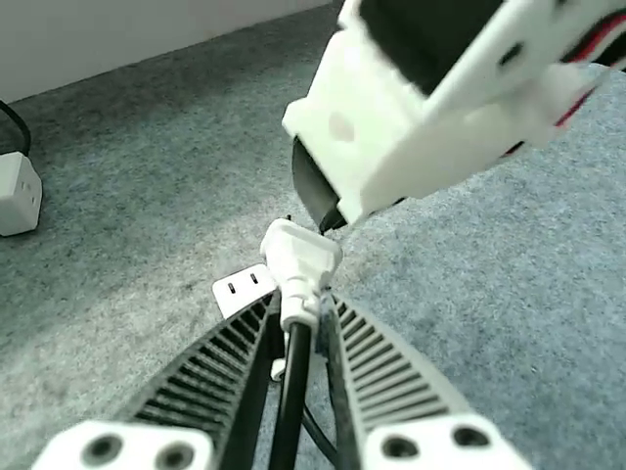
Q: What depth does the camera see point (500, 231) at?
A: Roughly 28.5 cm.
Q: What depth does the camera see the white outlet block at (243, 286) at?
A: Roughly 21.9 cm.
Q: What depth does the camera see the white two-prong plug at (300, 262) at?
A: Roughly 13.1 cm.
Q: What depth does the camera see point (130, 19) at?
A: Roughly 41.1 cm.
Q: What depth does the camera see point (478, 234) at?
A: Roughly 28.3 cm.
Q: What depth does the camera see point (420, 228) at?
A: Roughly 28.3 cm.
